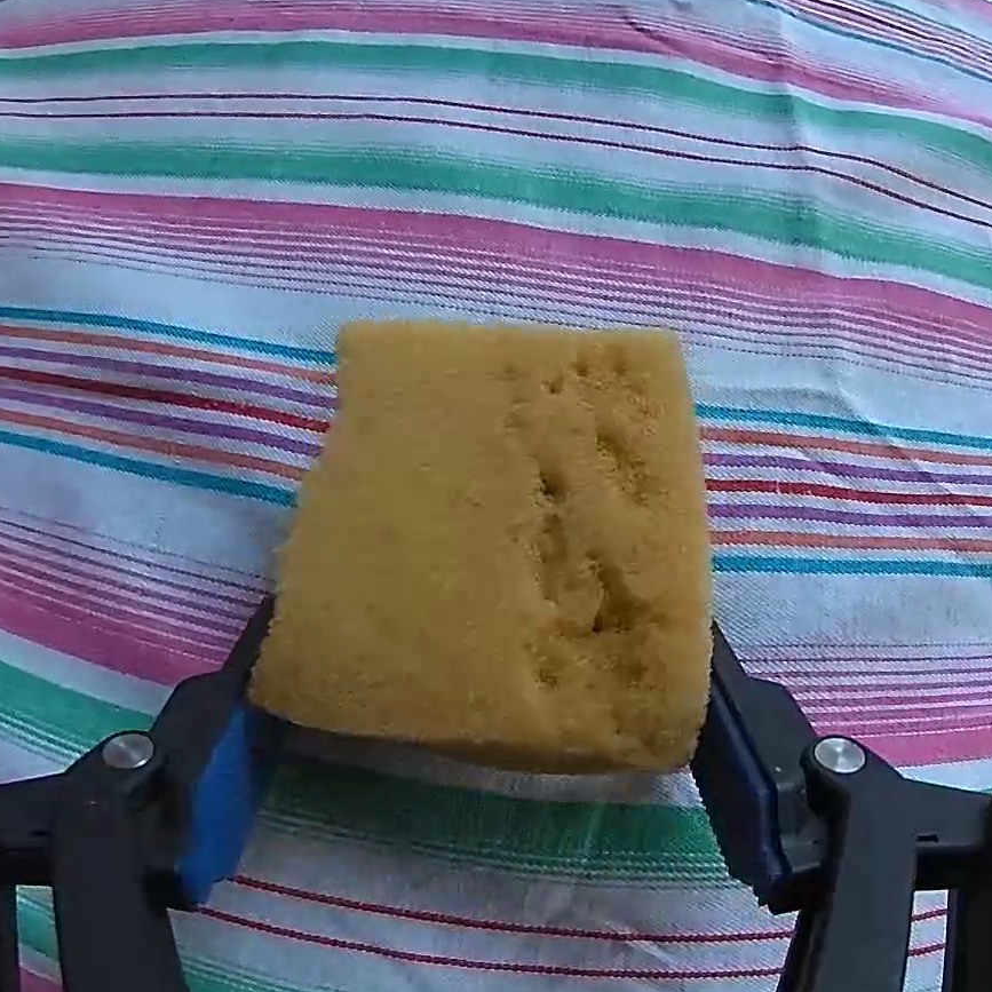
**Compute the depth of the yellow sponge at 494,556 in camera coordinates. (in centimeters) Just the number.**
9.2

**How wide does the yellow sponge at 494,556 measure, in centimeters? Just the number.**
5.8

